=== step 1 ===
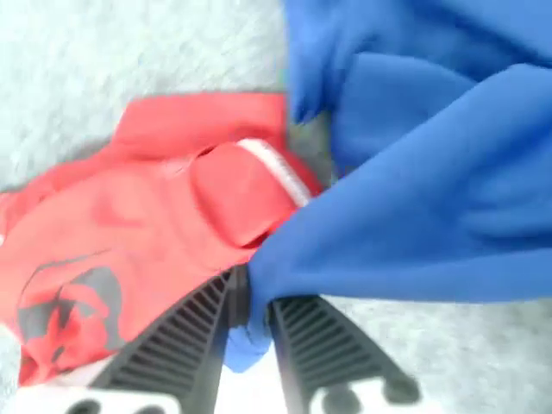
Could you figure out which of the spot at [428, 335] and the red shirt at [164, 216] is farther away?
The spot at [428, 335].
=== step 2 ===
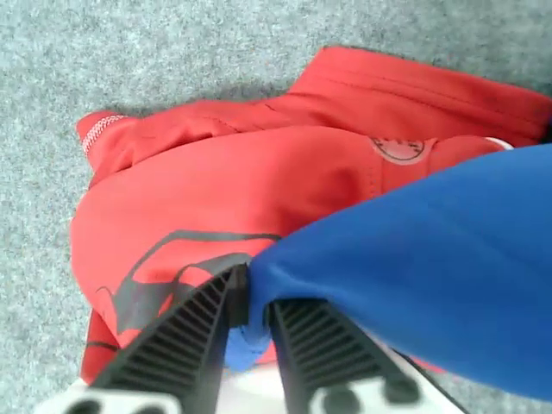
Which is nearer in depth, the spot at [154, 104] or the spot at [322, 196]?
The spot at [322, 196].
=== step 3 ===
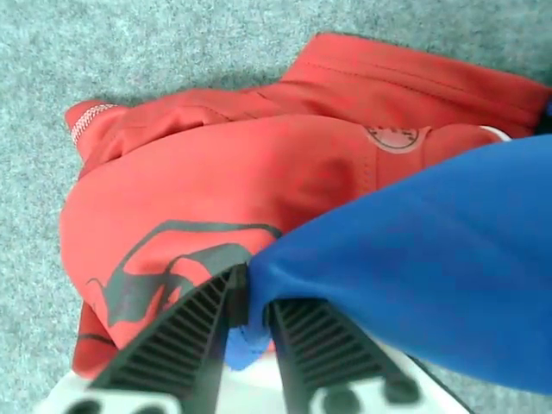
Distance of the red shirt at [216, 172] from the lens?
14.5 cm.
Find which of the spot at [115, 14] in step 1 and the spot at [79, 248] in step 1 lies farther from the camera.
The spot at [115, 14] in step 1.
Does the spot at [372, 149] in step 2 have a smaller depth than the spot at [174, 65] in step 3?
Yes.
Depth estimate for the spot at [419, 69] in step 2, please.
17.4 cm.
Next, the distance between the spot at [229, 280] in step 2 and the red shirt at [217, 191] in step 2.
4.1 cm.
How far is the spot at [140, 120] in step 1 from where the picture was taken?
24.3 cm.
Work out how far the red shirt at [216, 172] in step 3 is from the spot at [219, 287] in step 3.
4.6 cm.
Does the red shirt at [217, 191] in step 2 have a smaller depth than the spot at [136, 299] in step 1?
Yes.
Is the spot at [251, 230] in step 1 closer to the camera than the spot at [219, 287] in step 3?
No.
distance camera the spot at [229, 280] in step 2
12.1 cm.
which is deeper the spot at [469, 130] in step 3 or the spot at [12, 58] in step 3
The spot at [12, 58] in step 3.
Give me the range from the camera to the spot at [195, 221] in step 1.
19.4 cm.
